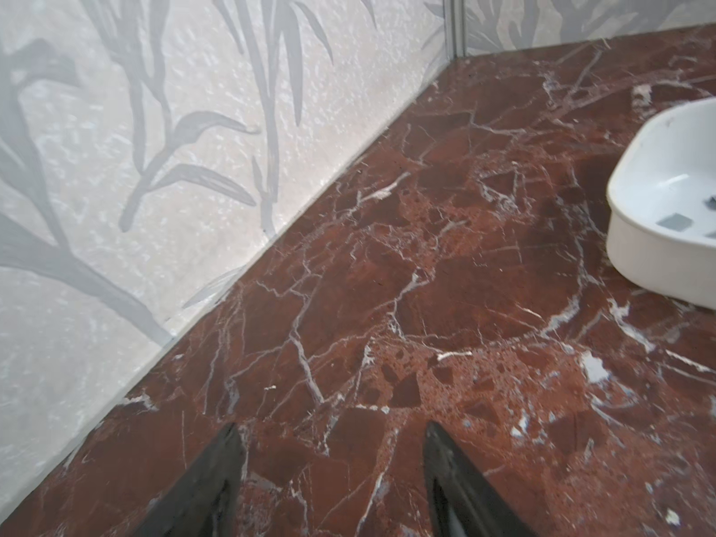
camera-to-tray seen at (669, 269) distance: 8.7 inches.
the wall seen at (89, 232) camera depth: 11.7 inches.
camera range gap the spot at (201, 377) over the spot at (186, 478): 9.7 inches.
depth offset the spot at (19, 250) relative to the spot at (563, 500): 2.8 inches.
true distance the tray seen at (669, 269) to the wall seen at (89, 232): 19.7 inches.
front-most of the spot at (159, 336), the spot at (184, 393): The spot at (184, 393).
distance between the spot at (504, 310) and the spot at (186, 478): 10.4 inches.
